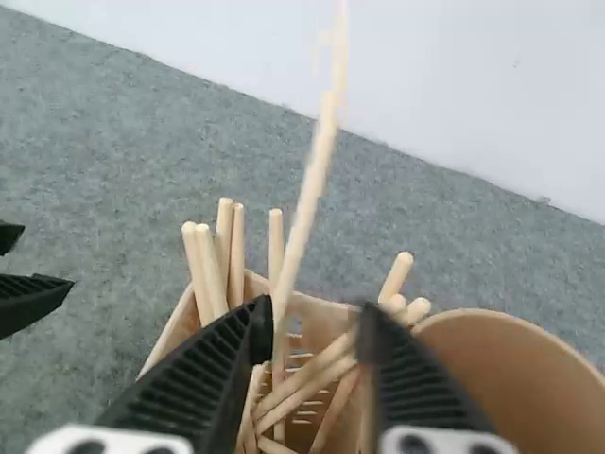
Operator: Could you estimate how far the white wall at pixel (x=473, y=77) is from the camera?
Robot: 17.3 inches.
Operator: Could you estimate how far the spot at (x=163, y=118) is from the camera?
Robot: 17.7 inches.
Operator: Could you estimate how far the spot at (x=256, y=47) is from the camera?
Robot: 19.5 inches.
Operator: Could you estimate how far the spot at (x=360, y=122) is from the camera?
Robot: 20.3 inches.
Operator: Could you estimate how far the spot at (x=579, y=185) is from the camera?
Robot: 18.8 inches.
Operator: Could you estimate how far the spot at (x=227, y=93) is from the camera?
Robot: 19.4 inches.
